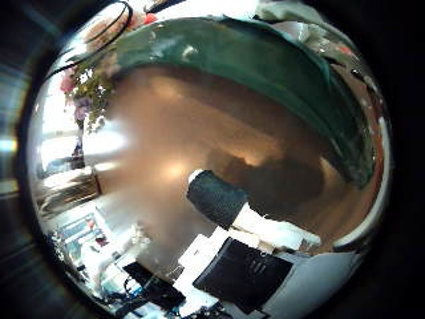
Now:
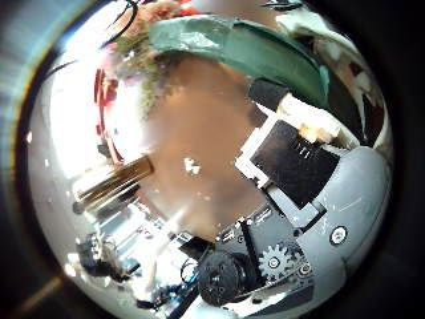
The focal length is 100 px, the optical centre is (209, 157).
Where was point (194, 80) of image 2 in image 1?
[163, 128]
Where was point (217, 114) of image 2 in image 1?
[184, 217]
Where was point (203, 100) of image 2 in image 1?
[167, 181]
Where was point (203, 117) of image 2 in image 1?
[161, 205]
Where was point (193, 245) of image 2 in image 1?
[138, 268]
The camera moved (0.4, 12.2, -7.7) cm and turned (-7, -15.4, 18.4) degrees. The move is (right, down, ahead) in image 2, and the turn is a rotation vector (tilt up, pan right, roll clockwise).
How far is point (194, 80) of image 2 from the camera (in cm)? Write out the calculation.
In image 1: (163, 128)
Lens distortion: too large to triangulate
Depth ≈ 16.0 cm
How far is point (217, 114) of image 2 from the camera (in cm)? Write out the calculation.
In image 1: (184, 217)
Lens distortion: too large to triangulate
Depth ≈ 16.8 cm
